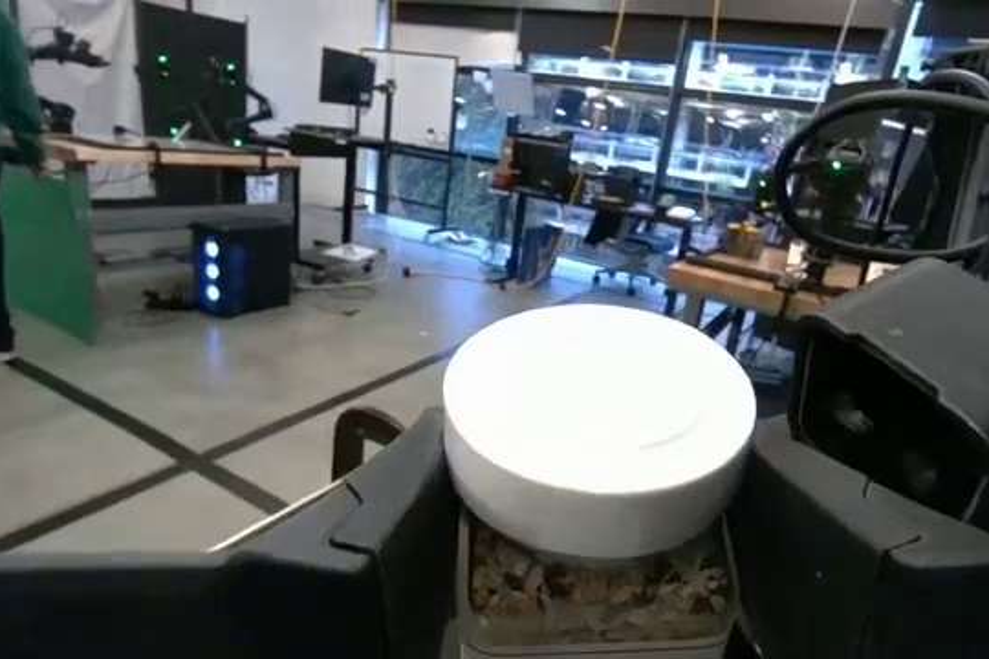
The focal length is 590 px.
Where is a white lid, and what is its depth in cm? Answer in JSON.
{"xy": [601, 396], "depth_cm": 8.8}
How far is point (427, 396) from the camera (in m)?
2.67
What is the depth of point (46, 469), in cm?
181.1
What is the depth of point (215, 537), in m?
1.63
